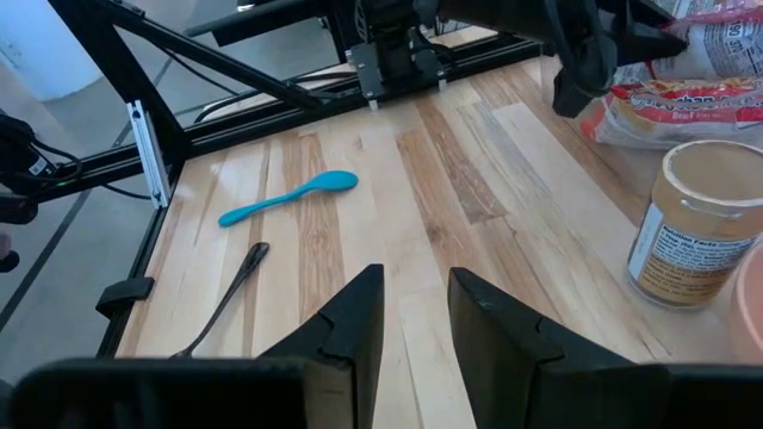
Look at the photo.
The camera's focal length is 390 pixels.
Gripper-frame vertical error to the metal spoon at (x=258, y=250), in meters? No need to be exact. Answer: Down: 0.13 meters
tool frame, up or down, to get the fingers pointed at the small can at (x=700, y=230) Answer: Down
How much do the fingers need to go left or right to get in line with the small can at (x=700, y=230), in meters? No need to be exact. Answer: Right: 0.17 meters
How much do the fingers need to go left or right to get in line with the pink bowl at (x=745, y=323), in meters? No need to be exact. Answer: Right: 0.18 meters
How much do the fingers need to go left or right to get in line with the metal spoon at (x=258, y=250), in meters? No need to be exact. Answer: Left: 0.14 meters
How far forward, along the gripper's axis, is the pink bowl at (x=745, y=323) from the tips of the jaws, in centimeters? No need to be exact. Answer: 7 centimeters
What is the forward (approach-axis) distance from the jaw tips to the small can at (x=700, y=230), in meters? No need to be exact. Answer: 0.11 meters
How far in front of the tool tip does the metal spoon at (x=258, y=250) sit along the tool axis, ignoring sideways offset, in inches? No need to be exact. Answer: 11 inches
